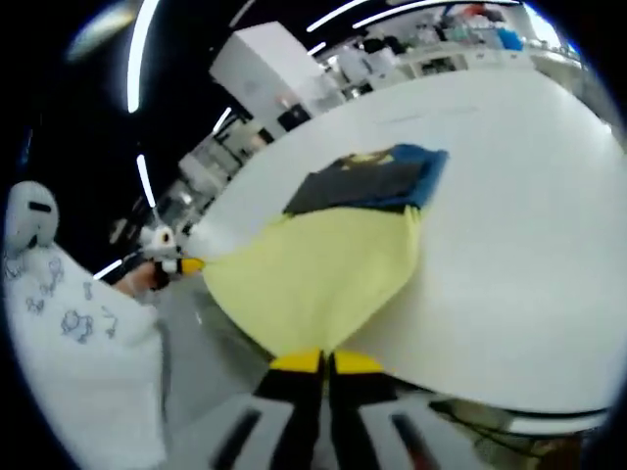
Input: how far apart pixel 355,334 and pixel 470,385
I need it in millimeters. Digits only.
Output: 134
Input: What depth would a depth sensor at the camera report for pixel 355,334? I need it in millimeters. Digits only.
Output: 210
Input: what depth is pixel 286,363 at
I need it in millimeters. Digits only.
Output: 91
